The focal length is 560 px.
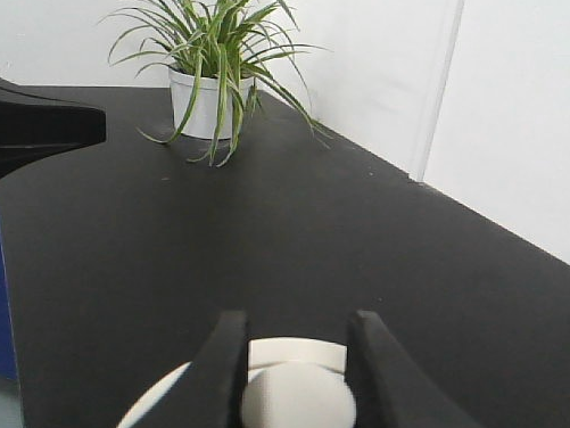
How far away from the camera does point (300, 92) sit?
149.1 centimetres

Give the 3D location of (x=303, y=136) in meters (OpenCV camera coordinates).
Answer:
(0.041, -0.179, 1.286)

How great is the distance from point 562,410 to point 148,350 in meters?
0.403

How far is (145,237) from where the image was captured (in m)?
0.758

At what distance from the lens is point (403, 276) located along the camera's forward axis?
29.18 inches

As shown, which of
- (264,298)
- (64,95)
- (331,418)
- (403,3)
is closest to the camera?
(331,418)

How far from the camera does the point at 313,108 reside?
4.752 feet

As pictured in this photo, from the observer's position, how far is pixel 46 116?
323mm

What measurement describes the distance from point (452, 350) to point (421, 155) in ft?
1.838

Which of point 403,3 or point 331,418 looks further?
point 403,3

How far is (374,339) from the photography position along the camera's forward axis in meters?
0.105

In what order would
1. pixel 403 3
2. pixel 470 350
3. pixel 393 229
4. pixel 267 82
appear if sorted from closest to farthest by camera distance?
pixel 470 350 → pixel 393 229 → pixel 403 3 → pixel 267 82

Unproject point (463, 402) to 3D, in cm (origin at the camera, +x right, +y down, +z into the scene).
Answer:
(17.0, 18.0, 53.2)

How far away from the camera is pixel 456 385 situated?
21.73 inches

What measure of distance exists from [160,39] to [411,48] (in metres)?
0.676

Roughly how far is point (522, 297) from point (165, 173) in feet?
1.962

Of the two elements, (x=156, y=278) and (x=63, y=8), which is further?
(x=63, y=8)

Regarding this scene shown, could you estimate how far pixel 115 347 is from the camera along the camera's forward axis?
546mm

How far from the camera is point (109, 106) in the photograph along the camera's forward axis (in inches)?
50.93

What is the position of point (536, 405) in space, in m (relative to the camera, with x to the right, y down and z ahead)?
(0.242, 0.185, 0.537)

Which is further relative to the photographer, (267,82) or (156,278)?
(267,82)

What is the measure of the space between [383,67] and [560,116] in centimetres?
44.0

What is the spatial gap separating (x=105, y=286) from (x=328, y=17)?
0.946 m
